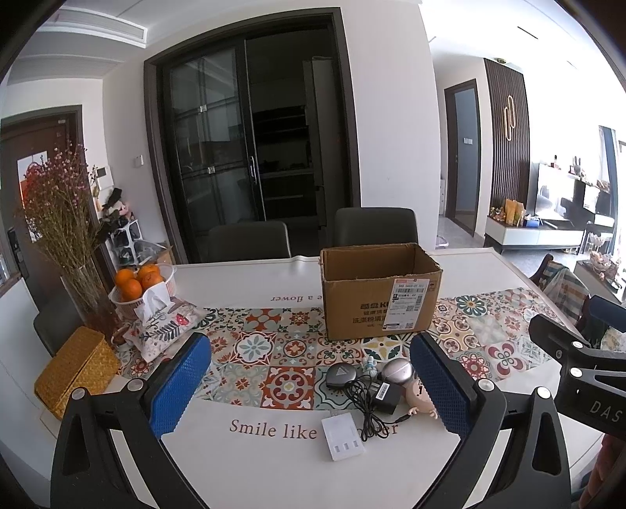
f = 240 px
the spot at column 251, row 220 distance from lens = 1885 mm
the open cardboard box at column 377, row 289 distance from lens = 436 mm
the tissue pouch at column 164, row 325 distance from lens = 508 mm
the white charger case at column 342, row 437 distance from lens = 296 mm
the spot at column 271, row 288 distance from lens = 726 mm
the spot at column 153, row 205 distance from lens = 1696 mm
